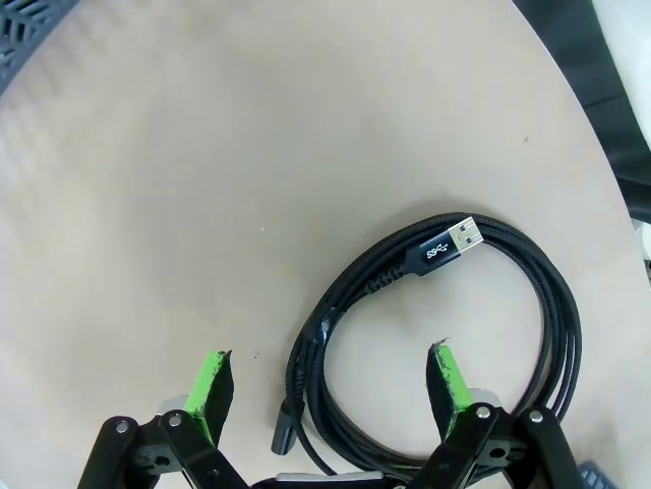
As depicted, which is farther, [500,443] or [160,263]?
[160,263]

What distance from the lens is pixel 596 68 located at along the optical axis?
0.474 feet

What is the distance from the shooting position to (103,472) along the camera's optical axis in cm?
6.6

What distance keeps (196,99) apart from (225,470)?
15.4 cm

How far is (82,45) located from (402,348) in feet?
0.795

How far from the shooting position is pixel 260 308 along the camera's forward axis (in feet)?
0.587

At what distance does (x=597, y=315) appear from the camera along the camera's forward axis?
0.184m

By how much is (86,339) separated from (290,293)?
5.09 inches

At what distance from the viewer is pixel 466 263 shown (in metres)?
0.176

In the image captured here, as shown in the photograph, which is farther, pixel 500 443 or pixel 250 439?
pixel 250 439

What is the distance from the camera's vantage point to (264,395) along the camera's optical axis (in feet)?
0.622

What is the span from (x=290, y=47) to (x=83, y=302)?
176 mm

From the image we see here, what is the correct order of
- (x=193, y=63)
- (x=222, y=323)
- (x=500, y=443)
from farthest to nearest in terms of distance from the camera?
(x=222, y=323), (x=193, y=63), (x=500, y=443)

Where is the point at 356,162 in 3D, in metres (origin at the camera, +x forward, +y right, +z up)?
(0.165, 0.014, 0.041)

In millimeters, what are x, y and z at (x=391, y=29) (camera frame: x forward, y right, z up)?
(152, 31, 106)

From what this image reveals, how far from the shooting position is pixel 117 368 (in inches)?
7.35

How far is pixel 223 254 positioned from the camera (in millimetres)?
173
